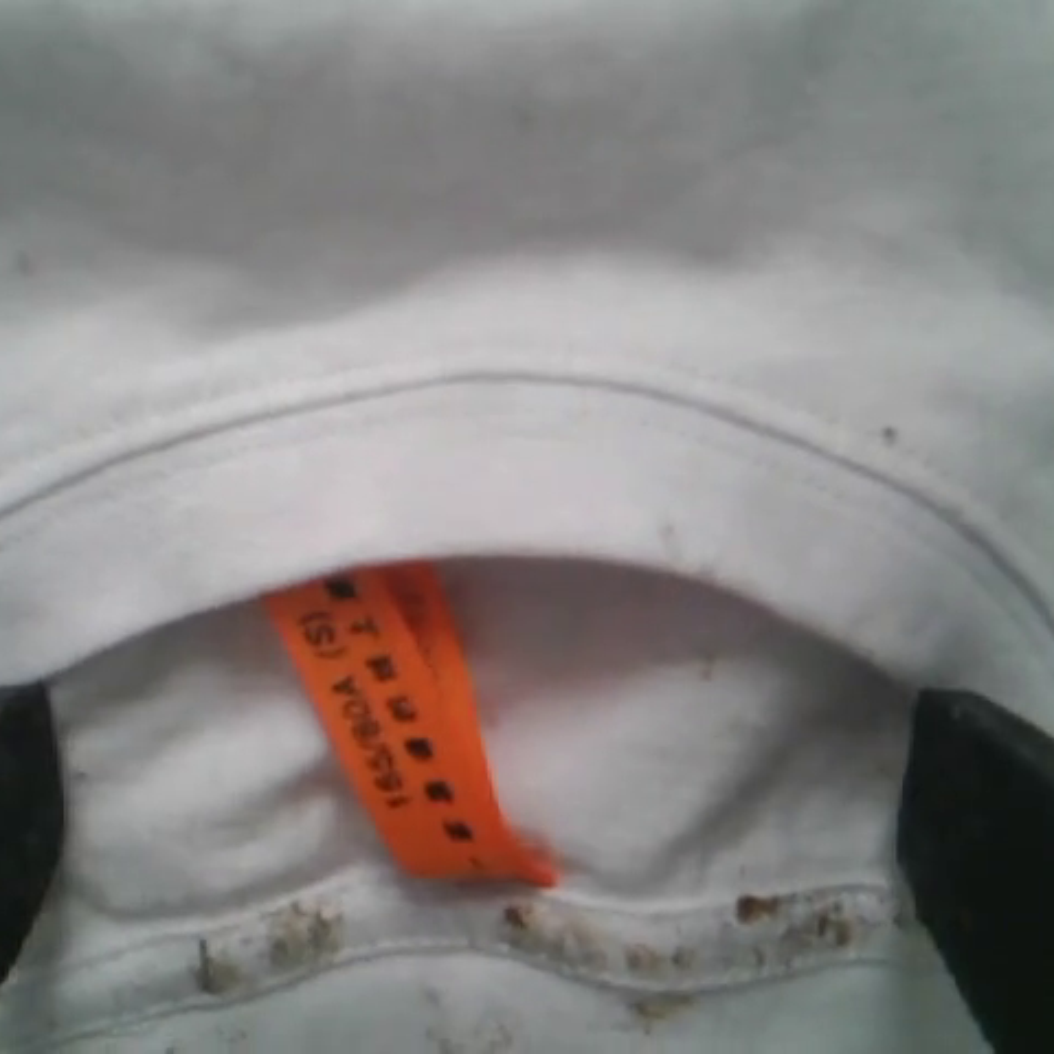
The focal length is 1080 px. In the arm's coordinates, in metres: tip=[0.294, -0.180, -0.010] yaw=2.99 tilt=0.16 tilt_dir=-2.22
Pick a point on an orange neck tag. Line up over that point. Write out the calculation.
Orange neck tag: at (402, 714)
Spot straight below the gripper: (491, 760)
Offset right in the picture ~ -0.010 m
Offset up in the picture ~ 0.006 m
Picture right, in the arm's axes = (cos(yaw), sin(yaw)) = (cos(2.99), sin(2.99)) = (-0.989, 0.151)
Picture up, in the arm's axes = (-sin(yaw), cos(yaw)) = (-0.151, -0.989)
Move = offset right * picture right + offset up * picture up = -0.010 * (-0.989, 0.151) + 0.006 * (-0.151, -0.989) = (0.009, -0.007) m
New position = tip + move = (0.294, -0.180) + (0.009, -0.007) = (0.303, -0.187) m
Length of the move = sqrt(0.009**2 + (-0.007)**2) = 0.011 m
Lined up to begin with (within 0.02 m)? 0.011 < 0.02, so yes
